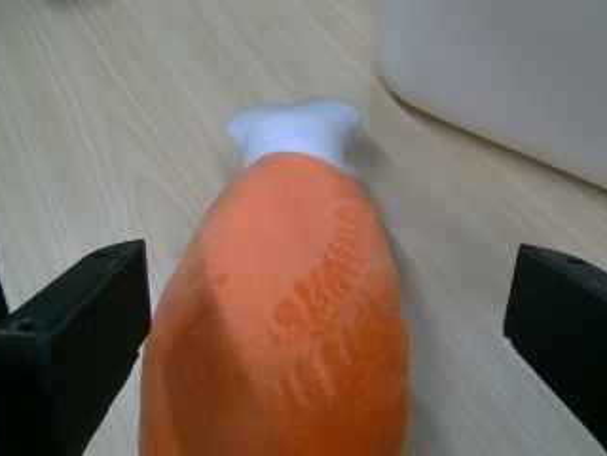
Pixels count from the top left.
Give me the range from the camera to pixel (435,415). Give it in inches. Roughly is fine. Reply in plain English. Roughly 5 in.
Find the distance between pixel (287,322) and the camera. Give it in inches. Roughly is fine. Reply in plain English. 4 in or so.
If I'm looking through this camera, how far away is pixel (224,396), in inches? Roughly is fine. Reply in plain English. That's 4 in.
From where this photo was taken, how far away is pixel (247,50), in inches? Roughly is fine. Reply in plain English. I'd estimate 8 in.
